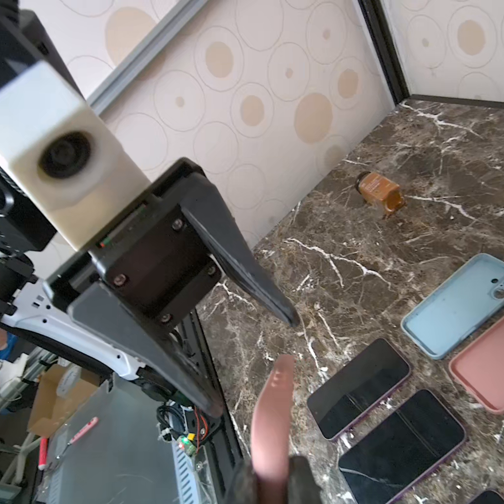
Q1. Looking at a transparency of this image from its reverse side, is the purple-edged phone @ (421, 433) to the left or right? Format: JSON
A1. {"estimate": "left"}

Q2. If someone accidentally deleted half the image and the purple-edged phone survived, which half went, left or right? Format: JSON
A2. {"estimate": "left"}

